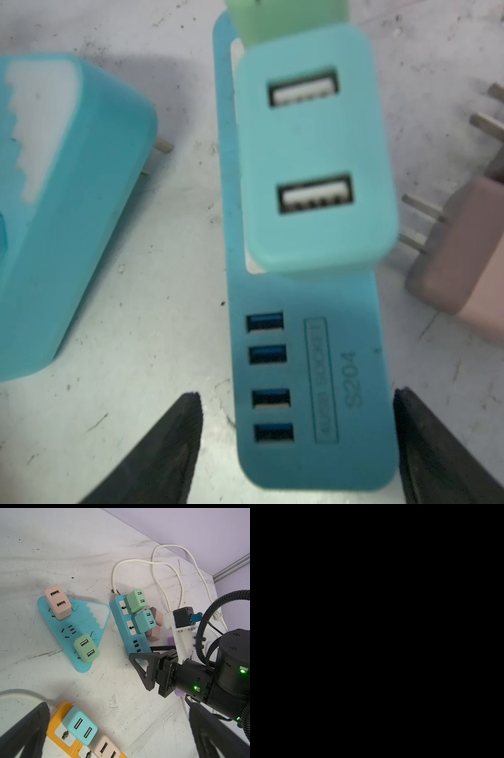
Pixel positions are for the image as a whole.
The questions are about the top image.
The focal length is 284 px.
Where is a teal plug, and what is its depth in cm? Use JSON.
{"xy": [314, 167], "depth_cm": 4.7}
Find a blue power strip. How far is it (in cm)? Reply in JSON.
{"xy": [314, 371], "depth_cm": 8.7}
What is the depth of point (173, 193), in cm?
14.0
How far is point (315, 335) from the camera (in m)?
0.088
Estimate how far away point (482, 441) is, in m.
0.102
